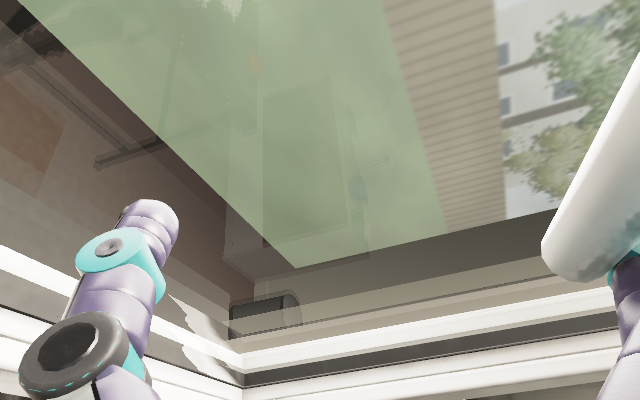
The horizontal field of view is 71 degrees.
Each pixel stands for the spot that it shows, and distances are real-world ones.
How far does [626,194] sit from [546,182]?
3502 millimetres

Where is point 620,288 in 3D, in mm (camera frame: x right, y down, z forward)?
(61, 18, 90)

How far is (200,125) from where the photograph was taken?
8.180 feet

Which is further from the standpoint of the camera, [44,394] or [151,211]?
[151,211]

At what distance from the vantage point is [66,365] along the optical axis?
0.242 ft

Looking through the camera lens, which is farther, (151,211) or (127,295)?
(151,211)

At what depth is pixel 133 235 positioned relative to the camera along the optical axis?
0.344ft

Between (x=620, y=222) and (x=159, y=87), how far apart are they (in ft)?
7.900

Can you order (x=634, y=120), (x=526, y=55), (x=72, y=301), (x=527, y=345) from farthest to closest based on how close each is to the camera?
1. (x=526, y=55)
2. (x=527, y=345)
3. (x=72, y=301)
4. (x=634, y=120)

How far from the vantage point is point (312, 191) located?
3094 mm

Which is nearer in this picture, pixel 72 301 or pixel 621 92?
pixel 621 92

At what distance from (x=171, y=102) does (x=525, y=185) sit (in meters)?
2.448

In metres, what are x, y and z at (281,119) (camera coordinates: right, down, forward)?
(-0.215, -0.449, 2.498)

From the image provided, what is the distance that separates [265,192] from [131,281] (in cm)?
299.1

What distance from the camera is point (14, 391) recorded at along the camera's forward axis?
1.108 ft

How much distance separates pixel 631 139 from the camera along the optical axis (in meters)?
0.064

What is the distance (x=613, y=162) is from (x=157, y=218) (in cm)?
9.8

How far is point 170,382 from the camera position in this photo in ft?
1.421

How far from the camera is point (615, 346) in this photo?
1.436 feet

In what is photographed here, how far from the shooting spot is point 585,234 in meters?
0.086

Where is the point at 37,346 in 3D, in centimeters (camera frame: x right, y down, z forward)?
(-5.0, 2.6, 7.9)

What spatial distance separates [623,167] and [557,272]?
0.043m

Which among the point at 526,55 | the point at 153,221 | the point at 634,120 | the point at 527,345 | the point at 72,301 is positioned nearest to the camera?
the point at 634,120
